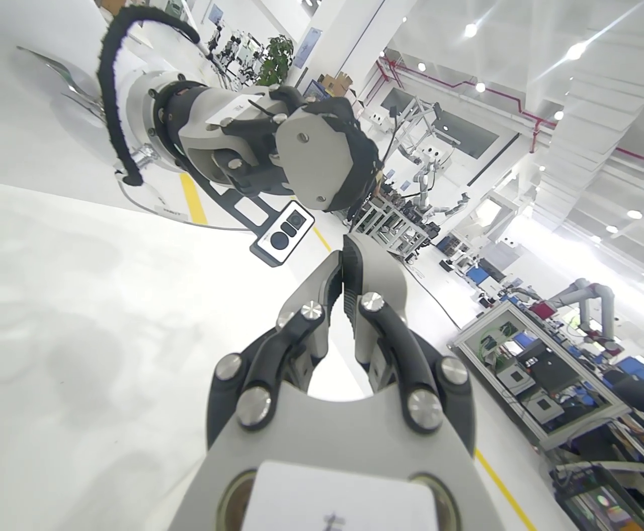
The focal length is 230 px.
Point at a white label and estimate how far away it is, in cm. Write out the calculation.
Pixel: (292, 497)
Edge pixels: (251, 496), (432, 496)
Apparent span = 432 − 251 = 181 px
Real span ≈ 3.5 cm
Depth = focal length × real span / apparent span = 230 × 3.5 / 181 = 4.4 cm
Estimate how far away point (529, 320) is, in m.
2.54
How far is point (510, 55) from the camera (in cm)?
419.3
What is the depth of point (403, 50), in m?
5.75
